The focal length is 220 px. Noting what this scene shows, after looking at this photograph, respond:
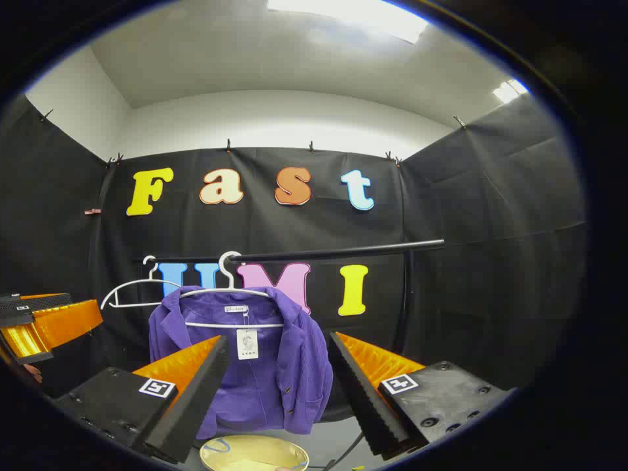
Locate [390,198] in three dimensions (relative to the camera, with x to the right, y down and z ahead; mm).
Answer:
(479, -256, 1220)

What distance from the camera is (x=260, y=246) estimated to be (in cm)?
93.8

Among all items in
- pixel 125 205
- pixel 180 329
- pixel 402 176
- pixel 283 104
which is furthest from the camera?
pixel 283 104

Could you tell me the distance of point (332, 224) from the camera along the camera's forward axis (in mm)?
1071

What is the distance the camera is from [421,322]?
891mm

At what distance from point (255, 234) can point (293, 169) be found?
0.477 meters

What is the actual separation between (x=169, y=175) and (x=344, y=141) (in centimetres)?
146.6

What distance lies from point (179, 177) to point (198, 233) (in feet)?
1.291

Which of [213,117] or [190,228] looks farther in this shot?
[213,117]

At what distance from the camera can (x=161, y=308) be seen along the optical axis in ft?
1.023

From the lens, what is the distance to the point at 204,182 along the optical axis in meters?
0.951

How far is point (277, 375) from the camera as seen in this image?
1.233ft

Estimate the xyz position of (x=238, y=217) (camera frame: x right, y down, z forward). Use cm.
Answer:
(-36.0, -10.0, 95.2)

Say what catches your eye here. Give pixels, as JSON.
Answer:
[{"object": "yellow laundry hamper", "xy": [254, 453]}, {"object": "white hanger", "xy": [231, 290]}]

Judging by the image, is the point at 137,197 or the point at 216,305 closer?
the point at 216,305

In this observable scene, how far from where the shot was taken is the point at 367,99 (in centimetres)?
214.5

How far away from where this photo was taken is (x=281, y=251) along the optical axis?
95.8 centimetres

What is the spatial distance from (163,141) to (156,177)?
2.578 ft
